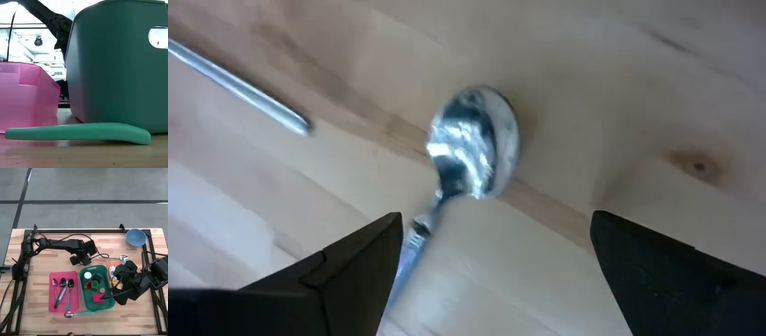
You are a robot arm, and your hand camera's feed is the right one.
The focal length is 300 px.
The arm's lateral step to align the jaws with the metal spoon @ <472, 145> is 0.9 cm to the left.
